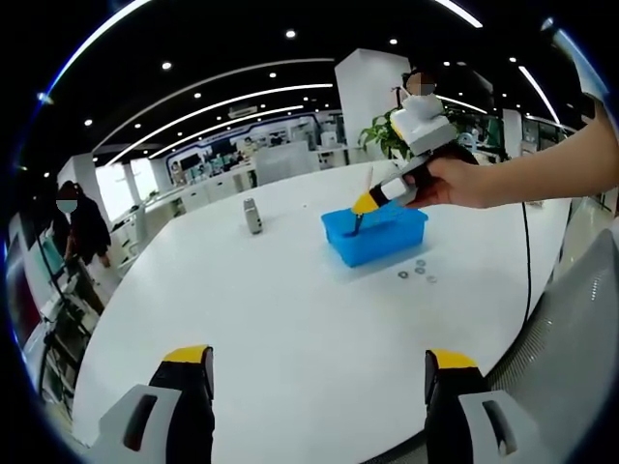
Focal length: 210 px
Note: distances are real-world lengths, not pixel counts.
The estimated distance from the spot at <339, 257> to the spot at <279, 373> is 0.220m.
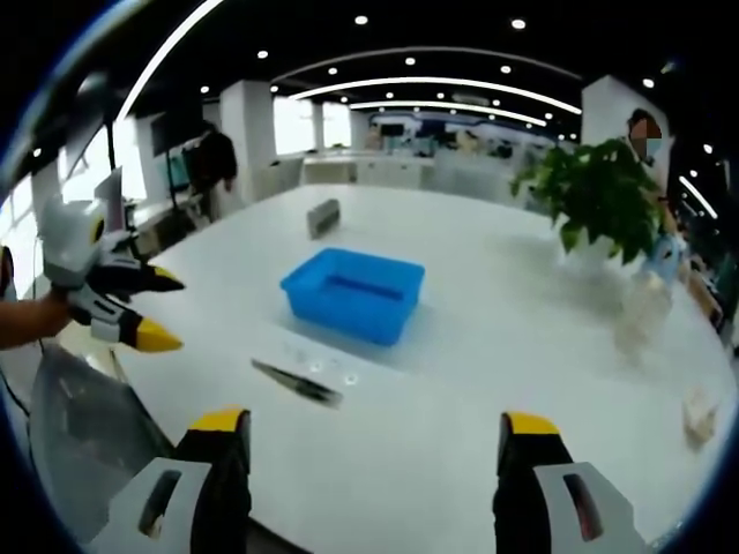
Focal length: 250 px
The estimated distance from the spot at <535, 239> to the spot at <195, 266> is 0.927m.
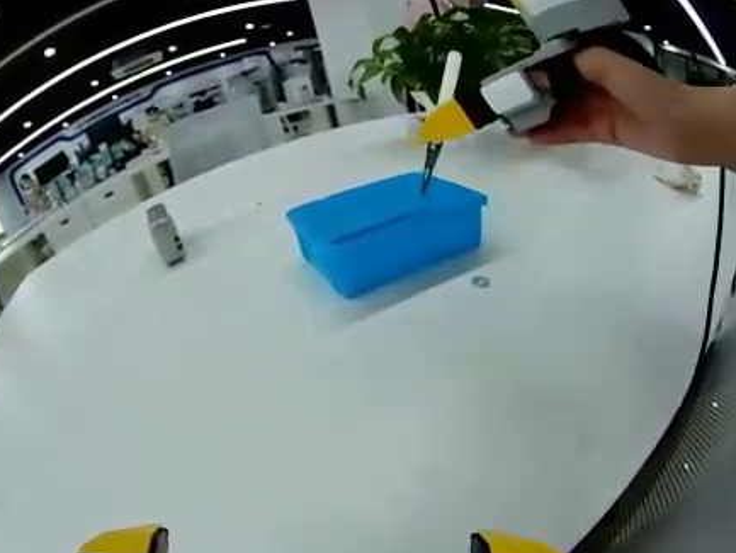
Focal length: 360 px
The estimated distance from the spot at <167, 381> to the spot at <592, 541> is 0.318m.
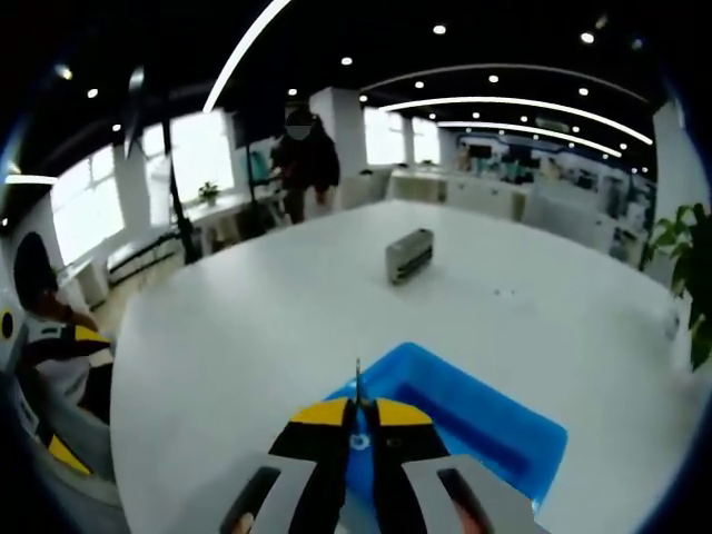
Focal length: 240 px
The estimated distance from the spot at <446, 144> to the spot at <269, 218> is 5.286m.
